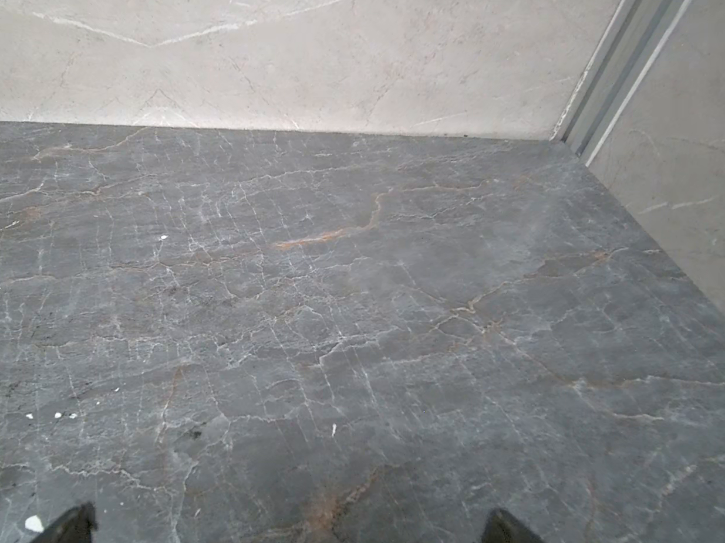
Which sits in front relative to the camera, pixel (536, 11) or pixel (231, 396)?
=> Weighing pixel (536, 11) against pixel (231, 396) for camera distance, the nearer is pixel (231, 396).
What's the depth of pixel (5, 533) in this frame?
=> The depth at pixel (5, 533) is 13.3 centimetres.
Checking: how far is pixel (194, 204) from pixel (604, 437)?
=> Straight-line distance, pixel (194, 204) to pixel (604, 437): 29.7 centimetres.
Report the depth value at pixel (604, 437).
=> The distance from the camera to pixel (604, 437) comes out to 22.3 centimetres.
What's the straight distance from pixel (536, 11) over to pixel (231, 396)?
=> The distance of pixel (536, 11) from pixel (231, 396) is about 41.9 centimetres.
